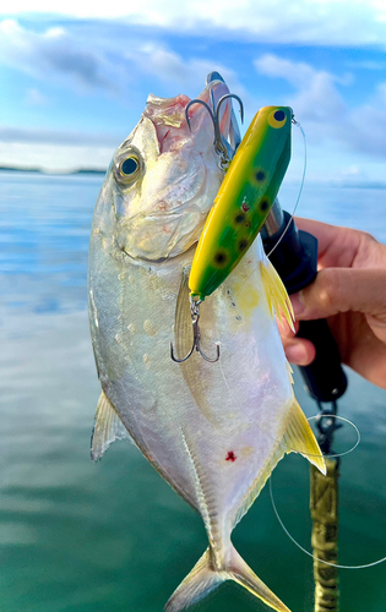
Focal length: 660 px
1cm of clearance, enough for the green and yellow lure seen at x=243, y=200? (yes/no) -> no
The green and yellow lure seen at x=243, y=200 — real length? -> approximately 9.5cm
